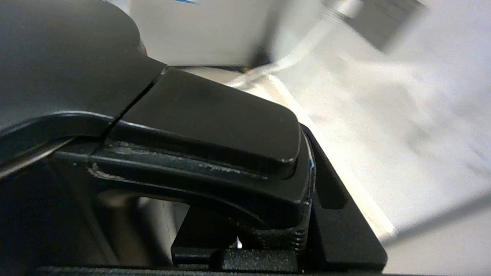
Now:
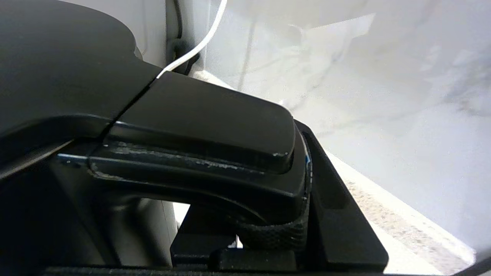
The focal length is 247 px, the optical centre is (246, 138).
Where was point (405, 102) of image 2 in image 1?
[383, 132]
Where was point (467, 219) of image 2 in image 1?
[395, 207]
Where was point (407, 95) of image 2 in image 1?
[384, 129]
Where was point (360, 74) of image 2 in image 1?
[364, 109]
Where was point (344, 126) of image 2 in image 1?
[347, 136]
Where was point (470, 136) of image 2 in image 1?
[408, 160]
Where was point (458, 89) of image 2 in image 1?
[408, 133]
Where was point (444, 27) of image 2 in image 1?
[409, 100]
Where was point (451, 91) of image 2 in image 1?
[405, 133]
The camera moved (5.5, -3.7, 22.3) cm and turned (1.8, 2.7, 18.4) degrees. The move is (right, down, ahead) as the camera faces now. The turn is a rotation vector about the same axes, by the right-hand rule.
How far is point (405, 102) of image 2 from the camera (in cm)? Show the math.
Match in image 1: (383, 132)
Lens distortion: small
With the camera's turn undone = (383, 132) rotated by (-1.8, -2.7, -18.4) degrees = (361, 100)
Parallax in x = 361 - 405 = -44 px
Pixels from centre = 361 - 246 = 115 px
Depth = (focal length · move right - pixels from centre · move ahead) / parallax = (247 · 5.5 - 115 · 22.3) / (-44) = (1358.5 - 2564.5) / (-44) = -1206 / (-44) = 27.4 cm
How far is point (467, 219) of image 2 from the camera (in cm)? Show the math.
Match in image 1: (395, 207)
Lens distortion: small
With the camera's turn undone = (395, 207) rotated by (-1.8, -2.7, -18.4) degrees = (395, 165)
Parallax in x = 395 - 467 = -72 px
Pixels from centre = 395 - 246 = 149 px
Depth = (focal length · move right - pixels from centre · move ahead) / parallax = (247 · 5.5 - 149 · 22.3) / (-72) = (1358.5 - 3322.7) / (-72) = -1964.2 / (-72) = 27.3 cm
